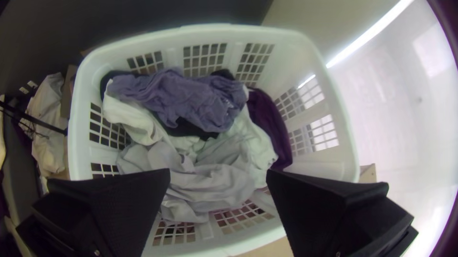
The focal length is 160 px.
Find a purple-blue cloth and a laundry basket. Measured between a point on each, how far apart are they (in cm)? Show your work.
Purple-blue cloth: at (185, 97), depth ≈ 35.9 cm
Laundry basket: at (314, 62), depth ≈ 34.7 cm
Difference across the image ≈ 34.0 cm
Depth difference = 35.9 - 34.7 = 1.2 cm
Straight-line distance = √(difference across the image² + depth difference²) = √(34.0² + 1.2²) = 34.0 cm
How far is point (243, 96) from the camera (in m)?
0.45
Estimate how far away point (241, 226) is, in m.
0.24
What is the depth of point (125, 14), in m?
0.61
